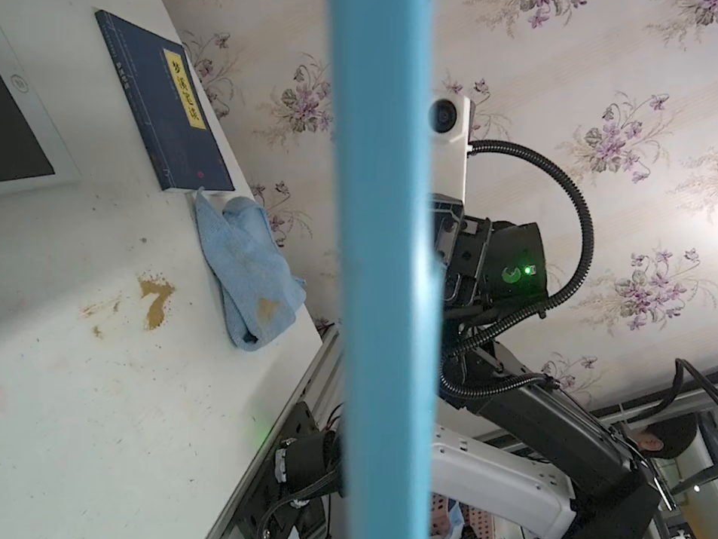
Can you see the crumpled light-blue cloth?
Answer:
Yes
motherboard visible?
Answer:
No
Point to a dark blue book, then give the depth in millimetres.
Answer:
[165, 107], 582 mm
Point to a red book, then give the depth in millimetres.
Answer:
No red book in this image
